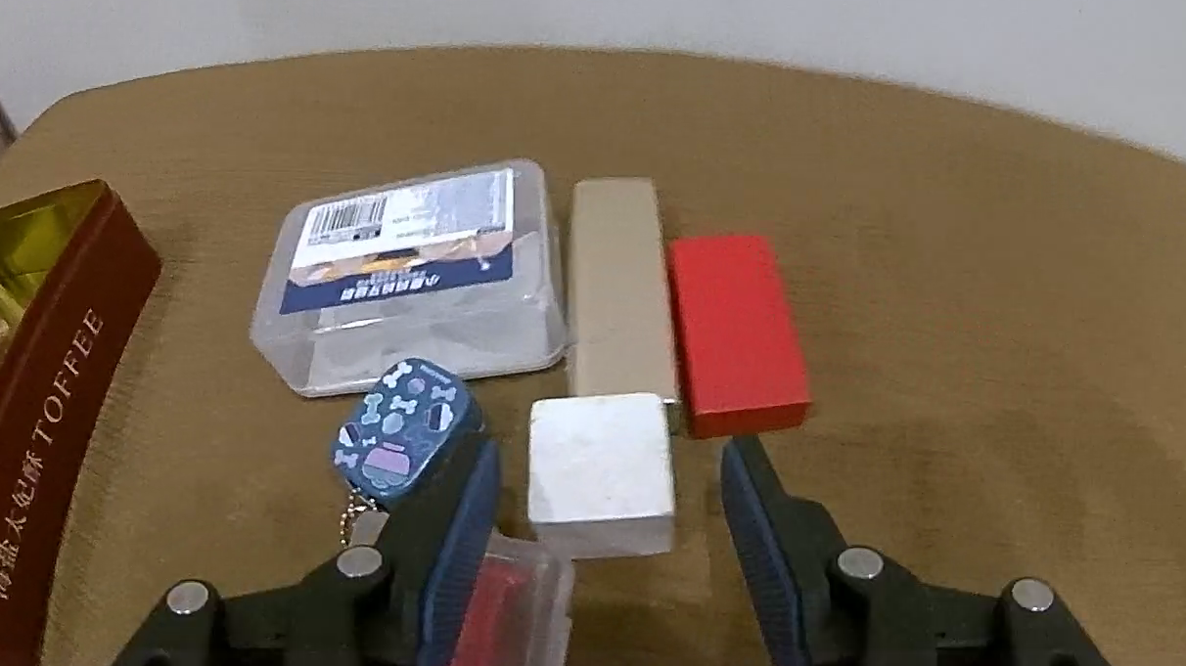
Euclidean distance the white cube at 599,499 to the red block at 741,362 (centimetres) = 5.4
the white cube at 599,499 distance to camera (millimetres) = 112
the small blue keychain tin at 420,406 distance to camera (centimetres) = 13.8
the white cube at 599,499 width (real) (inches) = 1.1
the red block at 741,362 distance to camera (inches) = 5.8
